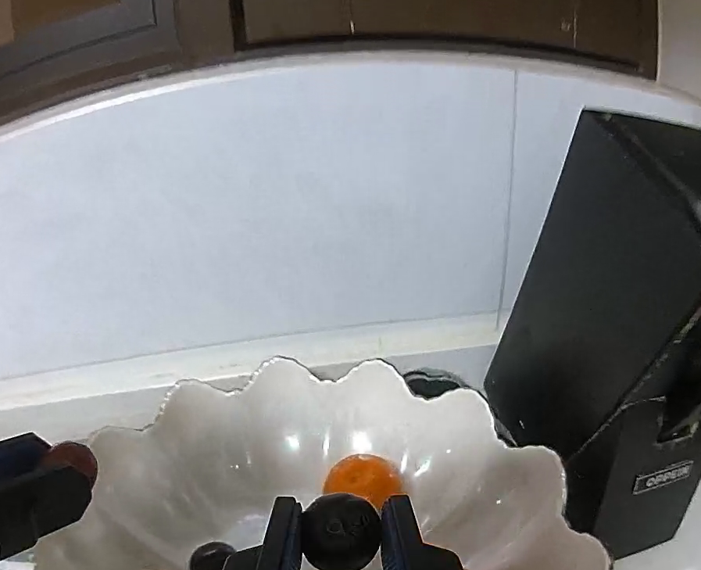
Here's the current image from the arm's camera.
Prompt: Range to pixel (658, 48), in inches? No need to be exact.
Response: approximately 13 in

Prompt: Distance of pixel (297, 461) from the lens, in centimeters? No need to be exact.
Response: approximately 28 cm

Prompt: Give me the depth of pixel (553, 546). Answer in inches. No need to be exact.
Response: approximately 7 in

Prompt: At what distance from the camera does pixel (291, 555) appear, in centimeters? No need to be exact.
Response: approximately 9 cm

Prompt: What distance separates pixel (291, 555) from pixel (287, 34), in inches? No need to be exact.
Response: approximately 13 in

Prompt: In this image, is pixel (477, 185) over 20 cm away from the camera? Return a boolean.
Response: true

